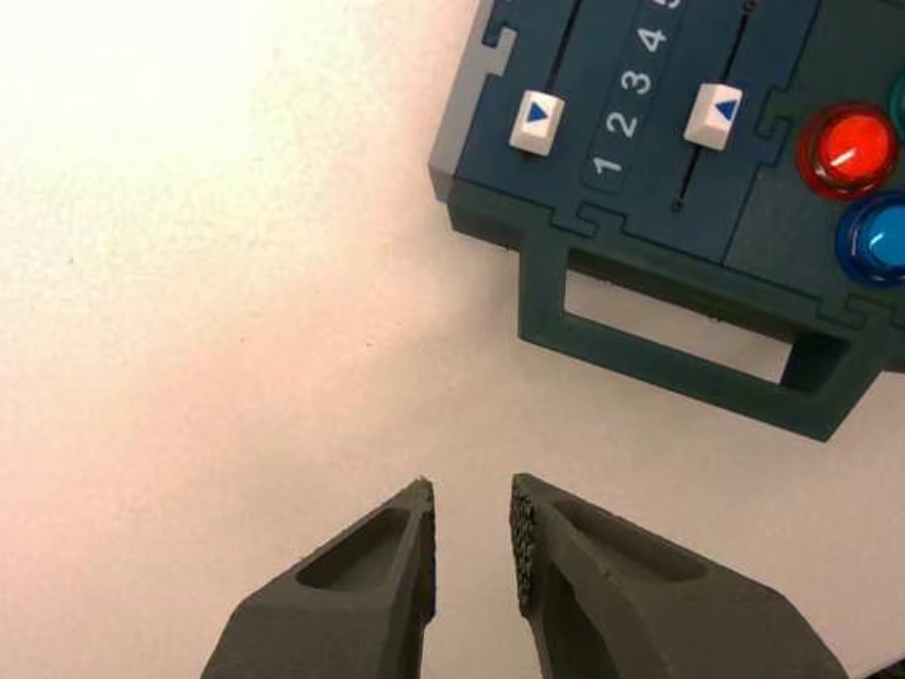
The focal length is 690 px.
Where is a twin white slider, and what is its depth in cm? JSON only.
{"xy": [536, 121], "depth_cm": 22.8}
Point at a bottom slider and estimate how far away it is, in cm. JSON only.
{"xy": [716, 115], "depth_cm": 22.5}
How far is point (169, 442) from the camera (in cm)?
35.7
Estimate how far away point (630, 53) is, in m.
0.238
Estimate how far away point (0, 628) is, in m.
0.375
